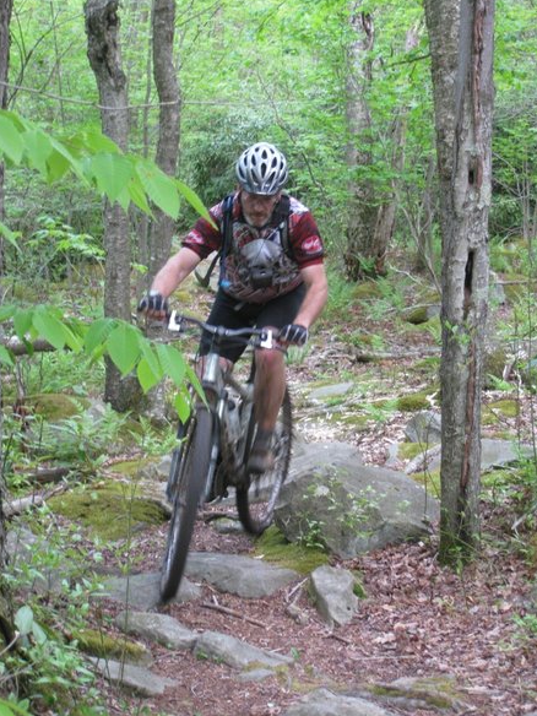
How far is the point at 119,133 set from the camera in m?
8.12

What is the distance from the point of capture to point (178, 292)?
17848mm

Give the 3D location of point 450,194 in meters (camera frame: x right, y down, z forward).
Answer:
(1.02, -0.92, 5.09)

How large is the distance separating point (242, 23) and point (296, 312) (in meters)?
15.4

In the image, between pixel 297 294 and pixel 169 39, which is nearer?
pixel 297 294

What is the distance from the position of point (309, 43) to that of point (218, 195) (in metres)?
7.49

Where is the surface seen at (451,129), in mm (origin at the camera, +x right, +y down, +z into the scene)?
(1058, -1320, 5243)

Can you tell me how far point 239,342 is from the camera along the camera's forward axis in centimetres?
529

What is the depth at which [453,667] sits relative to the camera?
14.4 ft

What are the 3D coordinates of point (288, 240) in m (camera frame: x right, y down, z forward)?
(0.12, -0.70, 5.43)

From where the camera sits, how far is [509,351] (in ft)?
32.7

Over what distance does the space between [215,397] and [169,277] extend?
744 mm

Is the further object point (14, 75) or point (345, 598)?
point (14, 75)

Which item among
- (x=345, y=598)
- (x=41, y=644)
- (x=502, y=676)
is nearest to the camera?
(x=41, y=644)

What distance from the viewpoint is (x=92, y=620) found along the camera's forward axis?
4164 millimetres

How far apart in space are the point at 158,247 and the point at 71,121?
7.73 m

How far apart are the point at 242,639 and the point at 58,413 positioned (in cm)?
390

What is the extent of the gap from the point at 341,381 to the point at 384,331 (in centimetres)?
284

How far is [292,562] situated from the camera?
5.67m

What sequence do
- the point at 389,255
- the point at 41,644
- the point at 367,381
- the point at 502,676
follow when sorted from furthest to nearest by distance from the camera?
1. the point at 389,255
2. the point at 367,381
3. the point at 502,676
4. the point at 41,644

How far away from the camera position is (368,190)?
1695cm

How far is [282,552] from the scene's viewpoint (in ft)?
19.2
